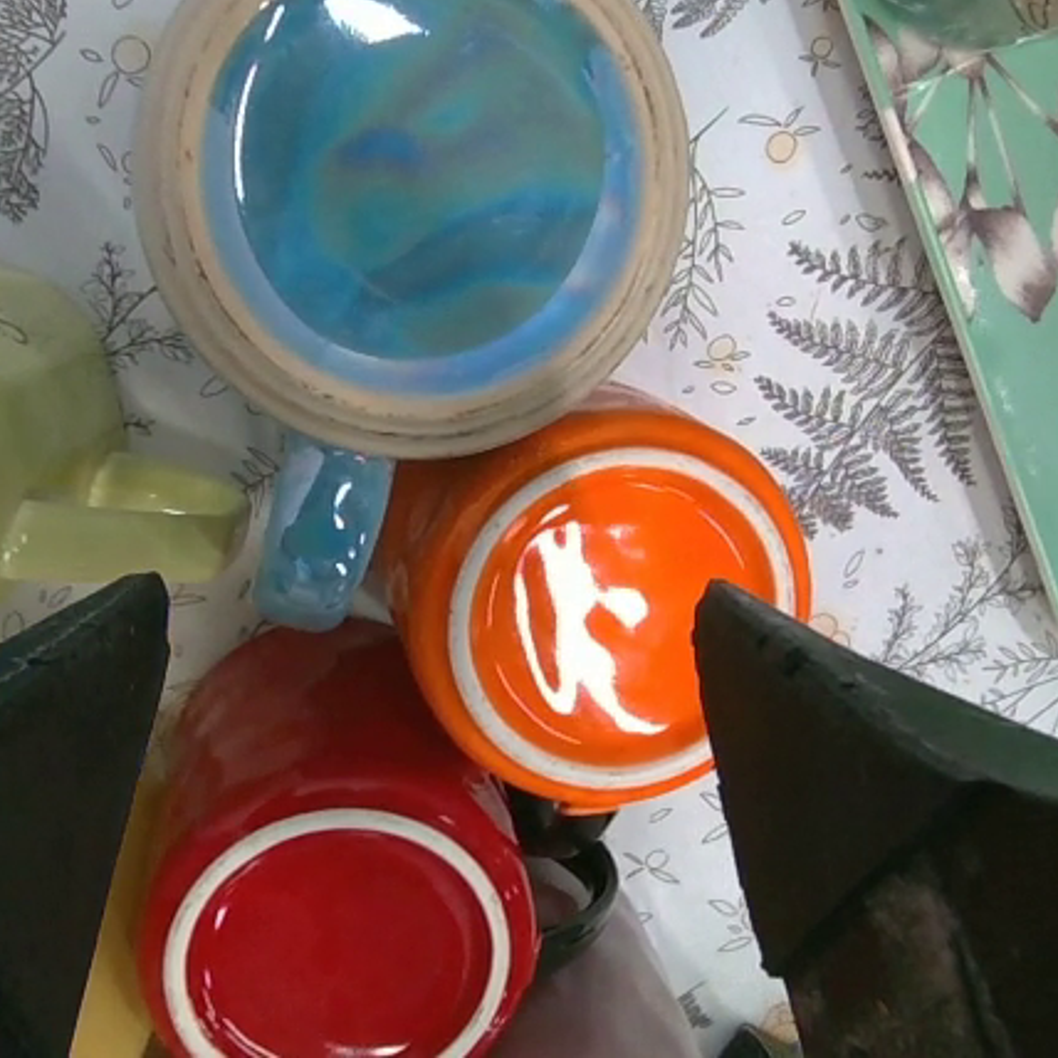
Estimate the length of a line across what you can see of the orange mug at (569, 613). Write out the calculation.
Real size ≈ 8.0 cm
Opposite edges: (416, 671), (796, 529)
Apparent size = √((796 - 416)² + (671 - 529)²) = 406 px
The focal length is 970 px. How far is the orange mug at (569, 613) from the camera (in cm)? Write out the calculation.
Distance = focal length · real size / apparent size = 970 · 8.0 / 406 = 19.1 cm
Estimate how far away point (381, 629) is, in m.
0.256
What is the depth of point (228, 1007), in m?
0.192
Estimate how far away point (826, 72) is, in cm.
25.7
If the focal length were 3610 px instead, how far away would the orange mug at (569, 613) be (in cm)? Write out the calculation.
Distance = focal length · real size / apparent size = 3610 · 8.0 / 406 = 71.1 cm
